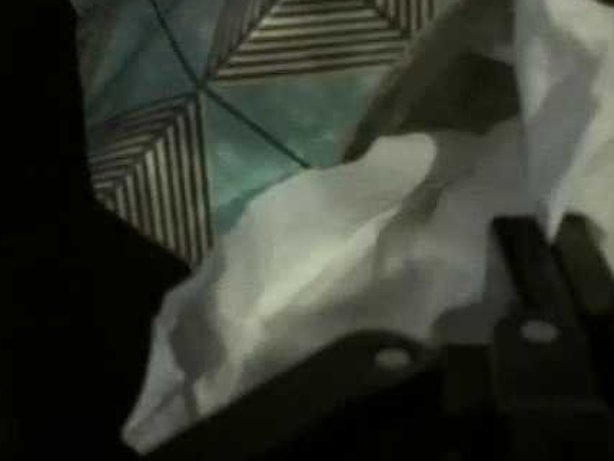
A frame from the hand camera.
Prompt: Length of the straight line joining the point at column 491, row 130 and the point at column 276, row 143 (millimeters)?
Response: Roughly 37 mm in a straight line.

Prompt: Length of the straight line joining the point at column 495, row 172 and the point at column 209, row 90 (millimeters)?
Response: Roughly 49 mm in a straight line.

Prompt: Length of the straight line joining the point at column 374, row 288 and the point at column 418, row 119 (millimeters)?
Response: Roughly 32 mm in a straight line.

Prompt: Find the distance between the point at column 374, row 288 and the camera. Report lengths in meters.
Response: Somewhere near 0.167 m.

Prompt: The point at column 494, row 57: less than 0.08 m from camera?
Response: No

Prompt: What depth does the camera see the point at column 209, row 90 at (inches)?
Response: 6.5 in from the camera.

